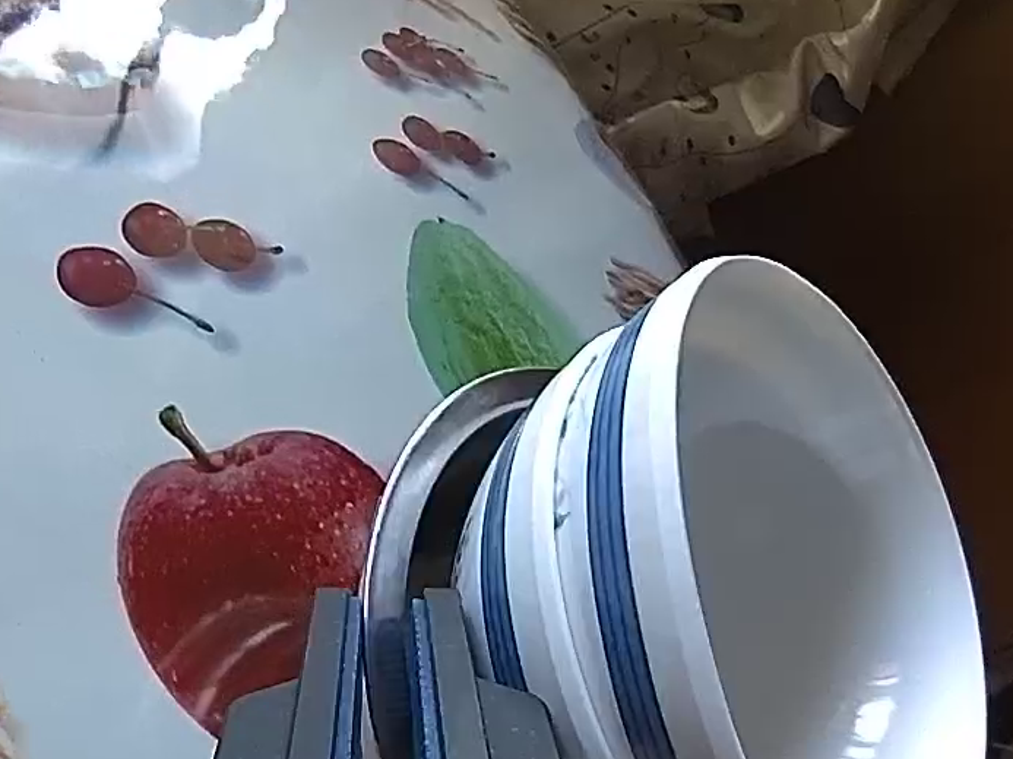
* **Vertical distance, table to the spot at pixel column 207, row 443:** 0 centimeters
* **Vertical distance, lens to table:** 16 centimeters
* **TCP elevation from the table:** 6 centimeters
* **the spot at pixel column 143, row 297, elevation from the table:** 0 centimeters
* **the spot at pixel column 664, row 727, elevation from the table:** 10 centimeters
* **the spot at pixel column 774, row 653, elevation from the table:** 8 centimeters
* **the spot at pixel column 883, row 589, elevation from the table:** 10 centimeters
